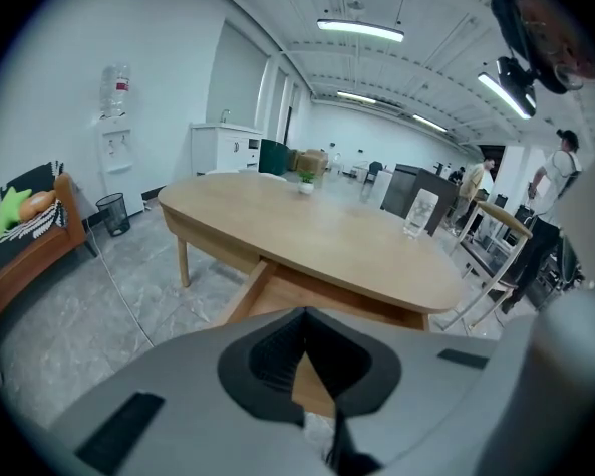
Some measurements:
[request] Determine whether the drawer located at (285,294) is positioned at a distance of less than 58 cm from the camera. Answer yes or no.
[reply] yes
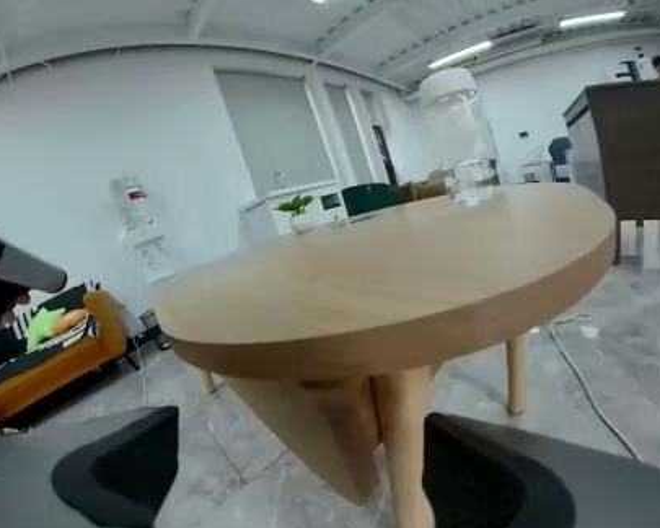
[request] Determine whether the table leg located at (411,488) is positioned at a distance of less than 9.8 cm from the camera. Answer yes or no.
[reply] no
